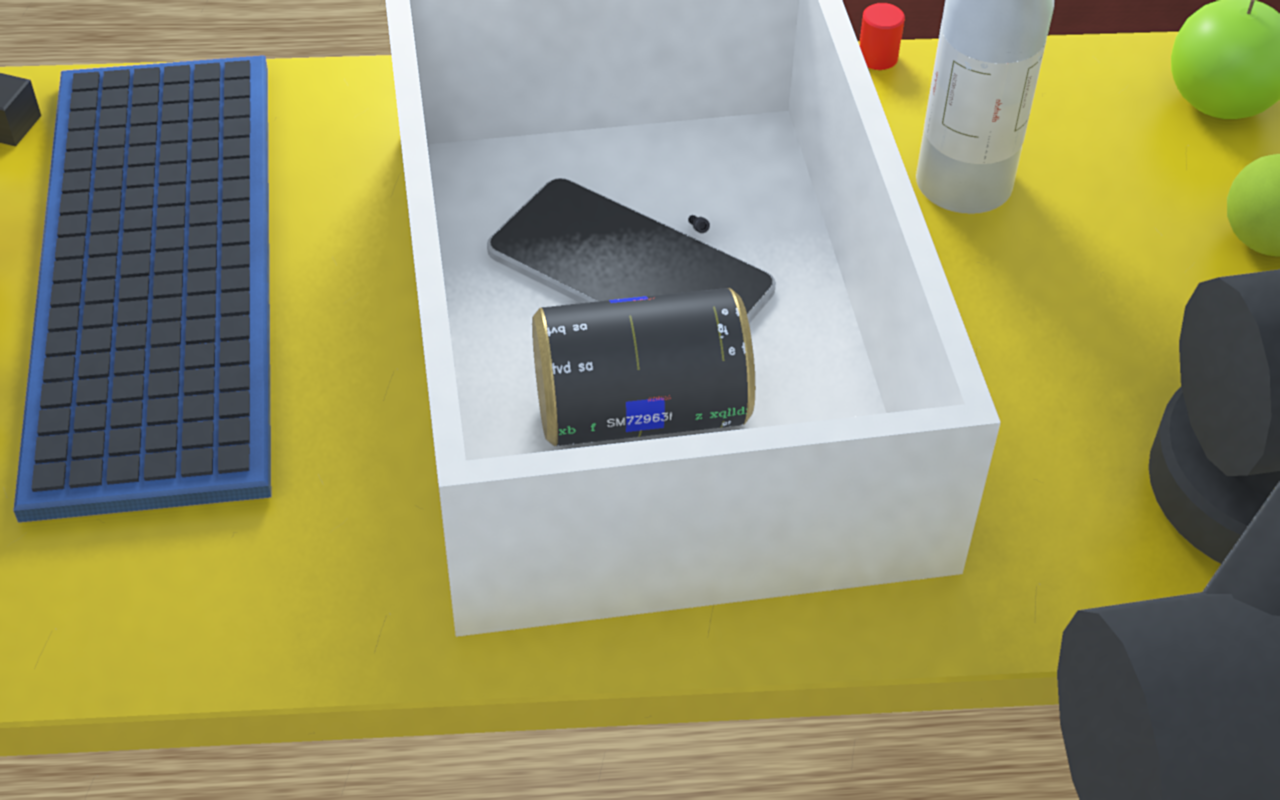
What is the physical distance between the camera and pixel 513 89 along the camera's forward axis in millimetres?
1123

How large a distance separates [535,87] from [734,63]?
12.5 centimetres

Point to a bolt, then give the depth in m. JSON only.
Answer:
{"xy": [699, 223], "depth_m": 1.078}

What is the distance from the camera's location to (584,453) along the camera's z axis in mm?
831

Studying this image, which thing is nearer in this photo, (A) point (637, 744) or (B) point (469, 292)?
(B) point (469, 292)

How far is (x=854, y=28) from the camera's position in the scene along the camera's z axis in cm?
240.1

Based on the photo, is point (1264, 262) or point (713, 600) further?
point (1264, 262)

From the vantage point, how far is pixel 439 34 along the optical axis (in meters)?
1.083

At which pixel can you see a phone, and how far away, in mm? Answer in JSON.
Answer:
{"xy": [615, 251], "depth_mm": 1073}

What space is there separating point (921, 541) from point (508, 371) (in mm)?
256

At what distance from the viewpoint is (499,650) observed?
903 millimetres

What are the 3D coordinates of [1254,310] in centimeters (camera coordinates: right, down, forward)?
(28.8, -4.2, 85.8)

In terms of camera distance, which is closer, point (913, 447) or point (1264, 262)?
point (913, 447)

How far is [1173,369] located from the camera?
3.387 ft

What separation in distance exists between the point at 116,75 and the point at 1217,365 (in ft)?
2.289

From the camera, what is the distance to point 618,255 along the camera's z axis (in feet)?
3.512

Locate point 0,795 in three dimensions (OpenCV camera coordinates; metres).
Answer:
(-0.615, 0.380, 1.758)

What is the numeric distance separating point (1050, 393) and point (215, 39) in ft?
5.836

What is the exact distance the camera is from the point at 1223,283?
0.881 meters
